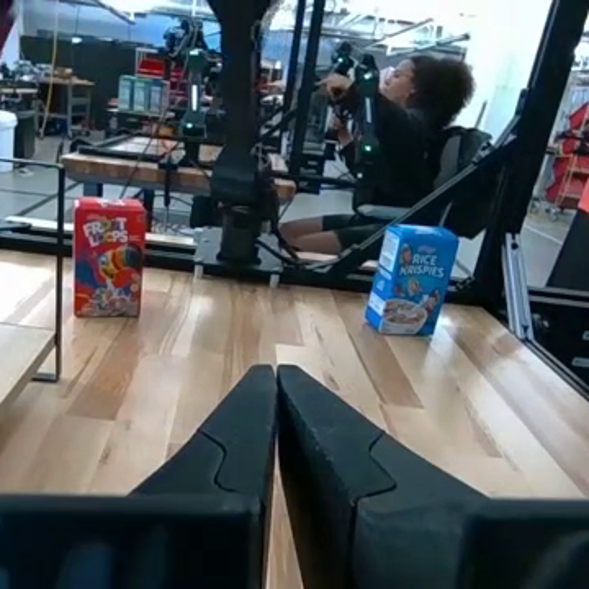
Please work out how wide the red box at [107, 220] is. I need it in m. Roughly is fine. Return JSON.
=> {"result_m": 0.07}
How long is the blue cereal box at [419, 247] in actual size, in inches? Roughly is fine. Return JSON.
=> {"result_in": 5}
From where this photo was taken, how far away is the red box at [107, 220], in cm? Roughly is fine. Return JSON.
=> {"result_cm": 55}
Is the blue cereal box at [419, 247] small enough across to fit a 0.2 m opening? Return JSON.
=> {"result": true}
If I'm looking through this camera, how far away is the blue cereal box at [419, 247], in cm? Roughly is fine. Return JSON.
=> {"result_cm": 59}
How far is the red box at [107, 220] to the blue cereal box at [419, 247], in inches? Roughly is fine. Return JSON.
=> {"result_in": 14}
